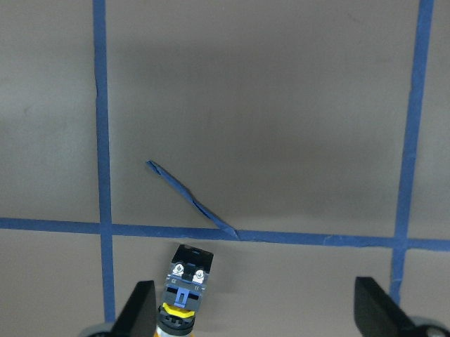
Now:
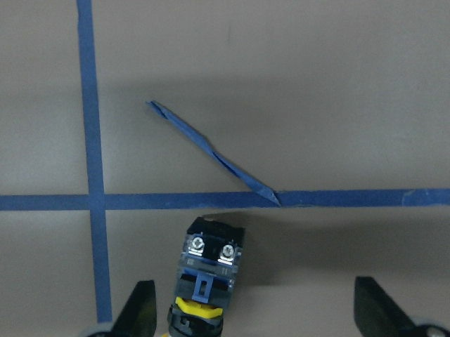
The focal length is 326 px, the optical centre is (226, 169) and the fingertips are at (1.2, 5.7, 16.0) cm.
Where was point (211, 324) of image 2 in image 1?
[186, 321]
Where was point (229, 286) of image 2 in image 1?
[199, 296]
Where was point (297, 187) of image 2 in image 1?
[252, 228]
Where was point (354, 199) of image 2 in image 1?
[291, 238]
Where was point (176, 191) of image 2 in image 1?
[165, 225]
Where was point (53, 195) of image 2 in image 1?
[72, 222]
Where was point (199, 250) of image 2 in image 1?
[180, 272]
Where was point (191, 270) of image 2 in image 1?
[174, 286]
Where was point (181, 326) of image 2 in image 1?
[166, 321]
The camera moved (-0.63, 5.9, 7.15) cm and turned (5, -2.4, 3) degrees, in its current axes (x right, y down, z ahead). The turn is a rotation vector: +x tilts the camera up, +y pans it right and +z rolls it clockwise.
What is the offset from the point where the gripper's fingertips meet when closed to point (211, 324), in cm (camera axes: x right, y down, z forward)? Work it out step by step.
Same point in image 1: (186, 321)
Lens distortion: small
Corrected for the turn = (186, 321) rotated by (-5, 2.4, -3) degrees = (207, 358)
Disparity in y = 358 − 324 = 34 px
Pixels from centre = 358 − 169 = 189 px
Depth = (focal length × move down − pixels from centre × move ahead) ÷ disparity = (326 × 5.9 − 189 × 7.15) ÷ 34 = (1923.4 − 1351.35) ÷ 34 = 572.05 ÷ 34 = 16.8 cm
Right of the camera = (x − centre x) × depth ÷ focal length = (211 − 226) × 16.8 ÷ 326 = -0.8 cm
Down from the camera = (y − centre y) × depth ÷ focal length = (324 − 169) × 16.8 ÷ 326 = 8.0 cm
From the fingertips = (right, down, depth) − fingertips = (-0.8, 8.0, 16.8) − (1.2, 5.7, 16.0) = (-2.0, 2.3, 0.8) cm
Between the fingers? no
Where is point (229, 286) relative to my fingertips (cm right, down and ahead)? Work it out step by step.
Same point in image 1: (199, 296)
Lens distortion: small
Corrected for the turn = (199, 296) rotated by (-5, 2.4, -3) degrees = (220, 331)
Disparity in y = 331 − 286 = 45 px
Pixels from centre = 331 − 169 = 162 px
Depth = (focal length × move down − pixels from centre × move ahead) ÷ disparity = (326 × 5.9 − 162 × 7.15) ÷ 45 = (1923.4 − 1158.3) ÷ 45 = 765.1 ÷ 45 = 17.0 cm
Right of the camera = (x − centre x) × depth ÷ focal length = (229 − 226) × 17.0 ÷ 326 = 0.2 cm
Down from the camera = (y − centre y) × depth ÷ focal length = (286 − 169) × 17.0 ÷ 326 = 6.1 cm
From the fingertips = (right, down, depth) − fingertips = (0.2, 6.1, 17.0) − (1.2, 5.7, 16.0) = (-1.0, 0.4, 1.0) cm
Between the fingers? maybe
